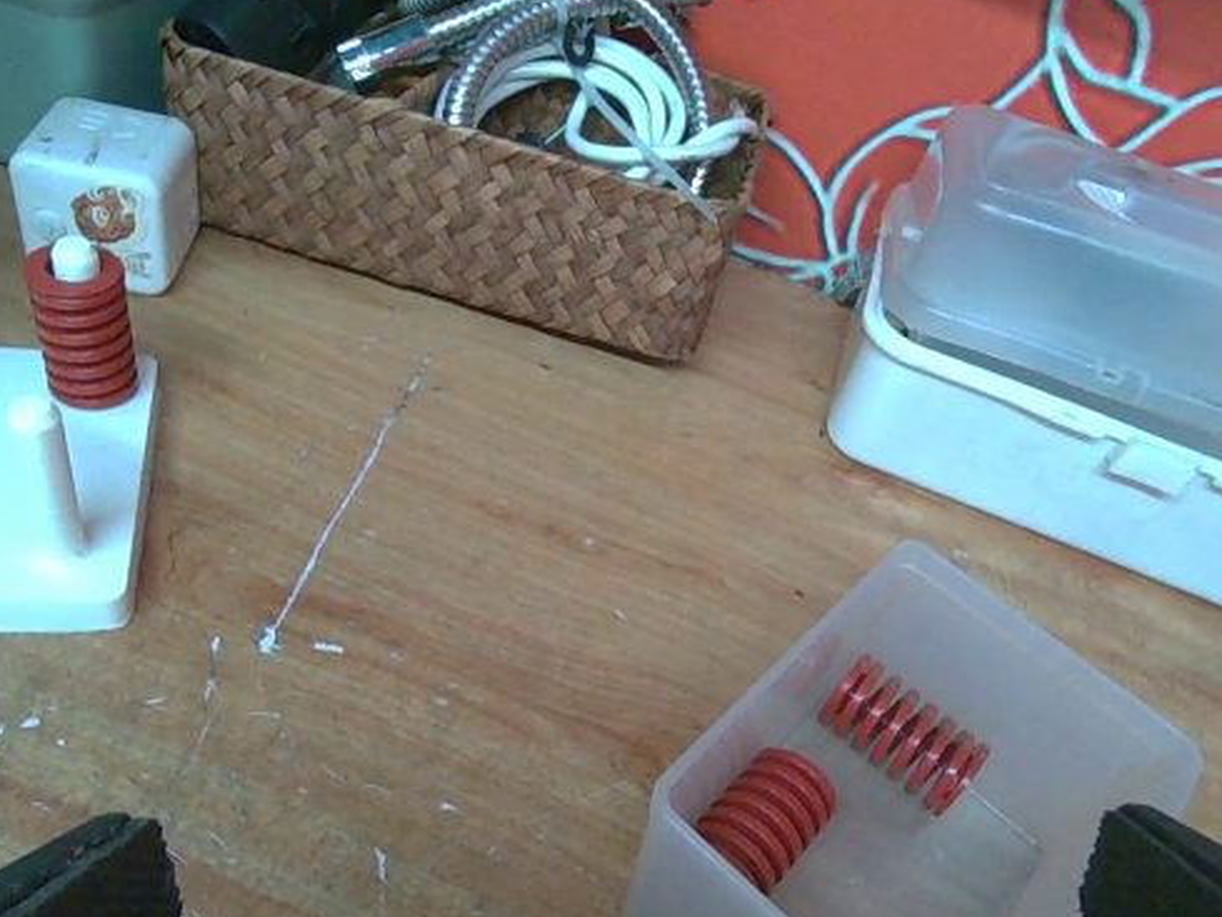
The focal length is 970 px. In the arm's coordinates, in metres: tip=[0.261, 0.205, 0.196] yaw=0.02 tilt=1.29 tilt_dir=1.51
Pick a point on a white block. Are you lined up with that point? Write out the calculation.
White block: pixel (103, 171)
Spot straight below the gripper: below the picture
Error right in the picture ≈ -0.183 m
Error up in the picture ≈ 0.319 m
Picture right, in the arm's axes = (cos(yaw), sin(yaw)) = (cos(0.02), sin(0.02)) = (1.000, 0.020)
Picture up, in the arm's axes = (-sin(yaw), cos(yaw)) = (-0.020, 1.000)
Move = error right × picture right + error up × picture up = -0.183 × (1.000, 0.020) + 0.319 × (-0.020, 1.000) = (-0.189, 0.315) m
Goal = tip + move = (0.261, 0.205) + (-0.189, 0.315) = (0.072, 0.520) m
Distance to move = √((-0.189)² + 0.315²) = 0.367 m
Lined up (within 0.02 m)? 0.367 ≥ 0.02, so no
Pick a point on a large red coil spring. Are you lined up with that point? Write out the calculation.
Large red coil spring: pixel (86, 333)
Spot straight below the gripper: below the picture
Error right in the picture ≈ -0.155 m
Error up in the picture ≈ 0.228 m
Picture right, in the arm's axes = (cos(yaw), sin(yaw)) = (cos(0.02), sin(0.02)) = (1.000, 0.020)
Picture up, in the arm's axes = (-sin(yaw), cos(yaw)) = (-0.020, 1.000)
Move = error right × picture right + error up × picture up = -0.155 × (1.000, 0.020) + 0.228 × (-0.020, 1.000) = (-0.160, 0.225) m
Goal = tip + move = (0.261, 0.205) + (-0.160, 0.225) = (0.101, 0.430) m
Distance to move = √((-0.160)² + 0.225²) = 0.276 m
Lined up (within 0.02 m)? 0.276 ≥ 0.02, so no
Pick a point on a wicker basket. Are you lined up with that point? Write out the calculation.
Wicker basket: pixel (486, 221)
Spot straight below the gripper: below the picture
Error right in the picture ≈ -0.035 m
Error up in the picture ≈ 0.351 m
Picture right, in the arm's axes = (cos(yaw), sin(yaw)) = (cos(0.02), sin(0.02)) = (1.000, 0.020)
Picture up, in the arm's axes = (-sin(yaw), cos(yaw)) = (-0.020, 1.000)
Move = error right × picture right + error up × picture up = -0.035 × (1.000, 0.020) + 0.351 × (-0.020, 1.000) = (-0.042, 0.350) m
Goal = tip + move = (0.261, 0.205) + (-0.042, 0.350) = (0.219, 0.555) m
Distance to move = √((-0.042)² + 0.350²) = 0.353 m
Lined up (within 0.02 m)? 0.353 ≥ 0.02, so no
